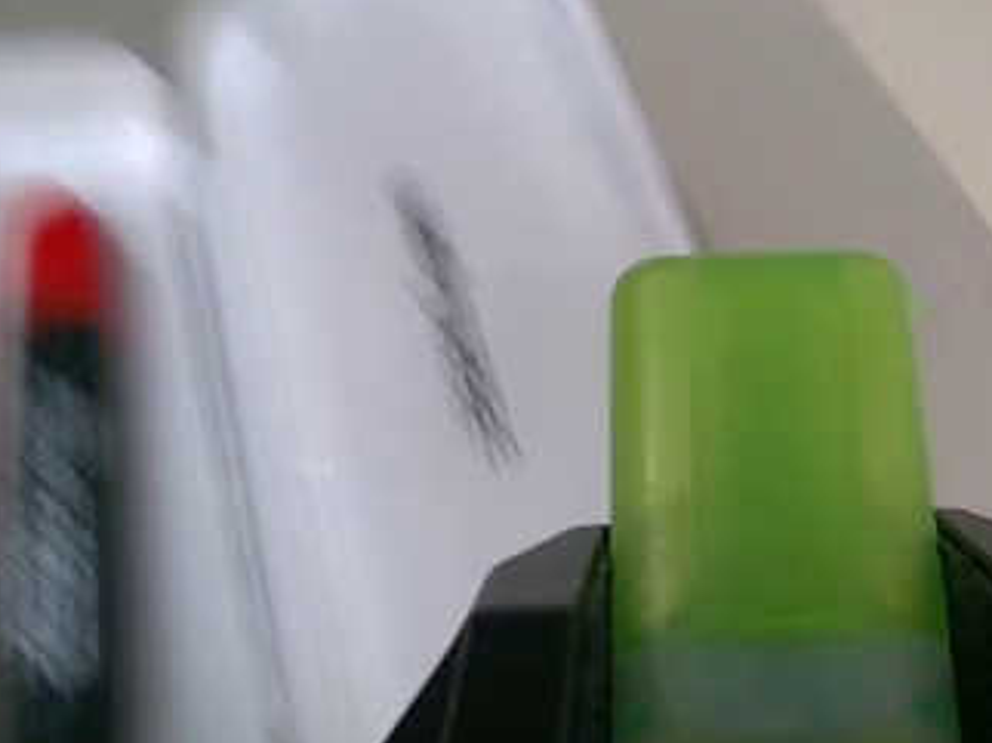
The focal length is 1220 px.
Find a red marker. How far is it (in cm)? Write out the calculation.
Position in the image: (63, 719)
Endpoints: (4, 516), (118, 516)
Span in pixels = 118 - 4 = 114 px
Physical span ~ 1.8 cm
Depth = focal length * physical span / span in pixels = 1220 * 1.8 / 114 = 19.3 cm
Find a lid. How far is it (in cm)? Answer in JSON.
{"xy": [414, 232], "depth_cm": 22.6}
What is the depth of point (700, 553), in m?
0.09
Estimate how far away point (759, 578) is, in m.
0.09
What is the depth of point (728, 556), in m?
0.09
